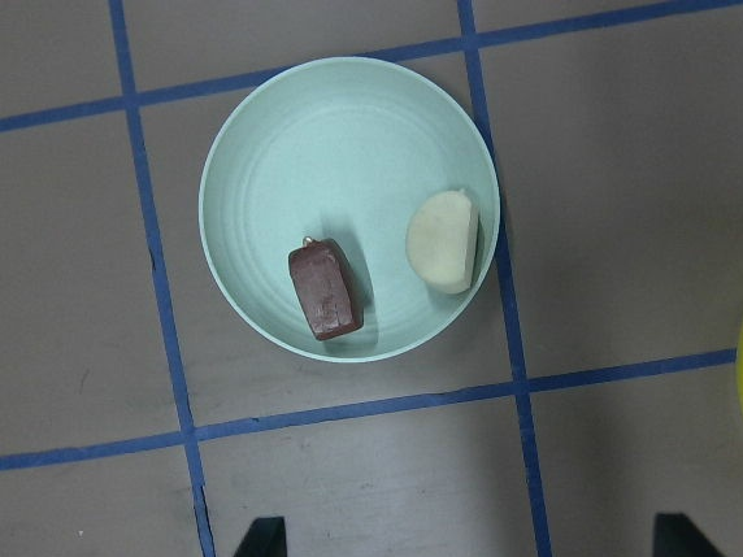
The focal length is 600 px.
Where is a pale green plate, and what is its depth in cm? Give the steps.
Position in the image: (335, 149)
Edges: (349, 57), (349, 361)
Apparent span = 361 - 57 = 304 px
Actual span ≈ 20.0 cm
Depth = focal length * actual span / apparent span = 600 * 20.0 / 304 = 39.5 cm
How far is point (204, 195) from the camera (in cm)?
40.2
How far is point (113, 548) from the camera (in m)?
0.443
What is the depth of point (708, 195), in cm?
41.0
